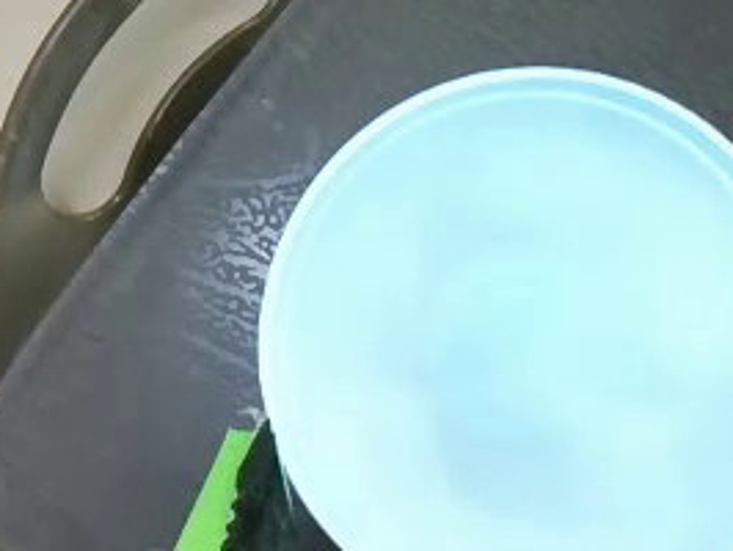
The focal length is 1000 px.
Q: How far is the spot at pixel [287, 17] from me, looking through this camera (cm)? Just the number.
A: 24.5
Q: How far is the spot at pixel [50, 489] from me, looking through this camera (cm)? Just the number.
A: 24.0
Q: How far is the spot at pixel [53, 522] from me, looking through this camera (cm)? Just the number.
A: 24.0
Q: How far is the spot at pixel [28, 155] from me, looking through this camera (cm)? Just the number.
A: 23.4
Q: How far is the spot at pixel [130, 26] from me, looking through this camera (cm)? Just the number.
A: 24.7
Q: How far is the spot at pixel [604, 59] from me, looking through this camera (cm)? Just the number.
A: 24.1
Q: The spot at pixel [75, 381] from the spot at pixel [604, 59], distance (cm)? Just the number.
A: 15.4
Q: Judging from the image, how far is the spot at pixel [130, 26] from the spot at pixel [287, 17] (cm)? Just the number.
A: 4.1
